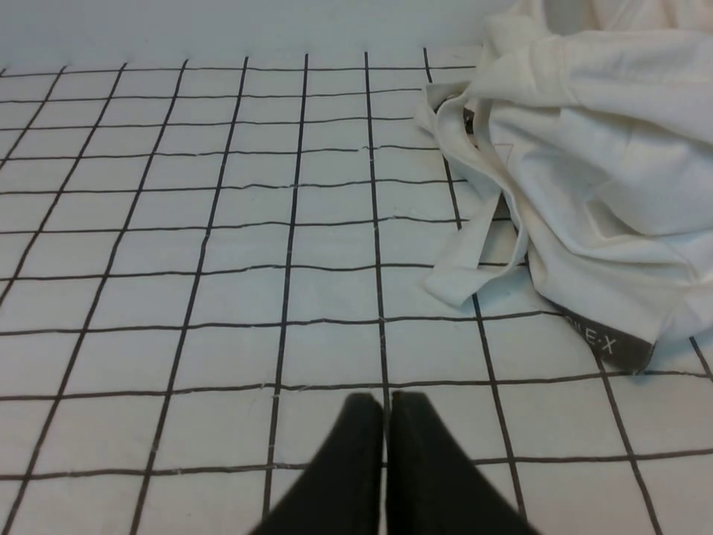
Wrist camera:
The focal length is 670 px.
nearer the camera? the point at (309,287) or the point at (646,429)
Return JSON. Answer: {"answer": "point at (646,429)"}
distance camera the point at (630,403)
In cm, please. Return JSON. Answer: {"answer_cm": 28.1}
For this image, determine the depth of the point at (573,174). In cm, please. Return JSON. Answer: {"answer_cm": 32.3}
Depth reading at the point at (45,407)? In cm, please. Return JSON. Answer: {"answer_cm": 28.9}
